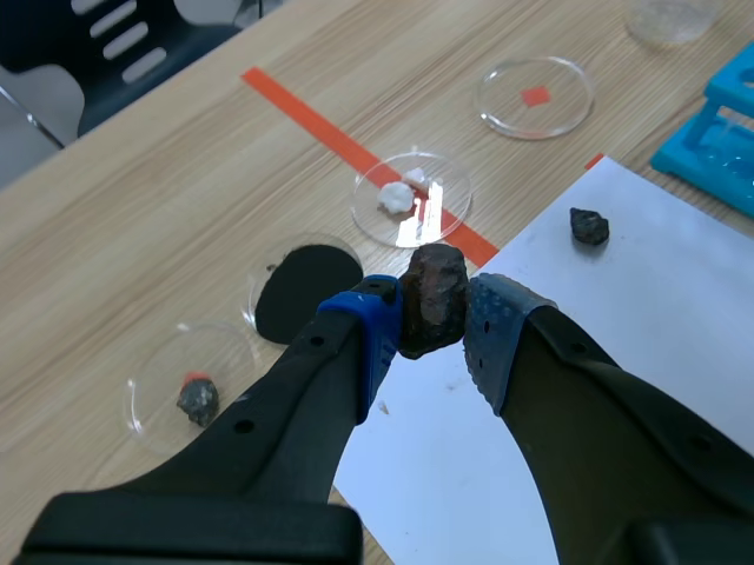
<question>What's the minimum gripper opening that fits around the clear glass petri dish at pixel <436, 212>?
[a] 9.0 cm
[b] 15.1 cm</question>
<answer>[a] 9.0 cm</answer>
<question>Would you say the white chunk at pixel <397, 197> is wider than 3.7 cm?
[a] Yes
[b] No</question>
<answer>[b] No</answer>
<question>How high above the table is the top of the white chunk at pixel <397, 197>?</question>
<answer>1.7 cm</answer>
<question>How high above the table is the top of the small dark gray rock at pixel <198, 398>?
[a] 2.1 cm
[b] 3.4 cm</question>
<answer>[a] 2.1 cm</answer>
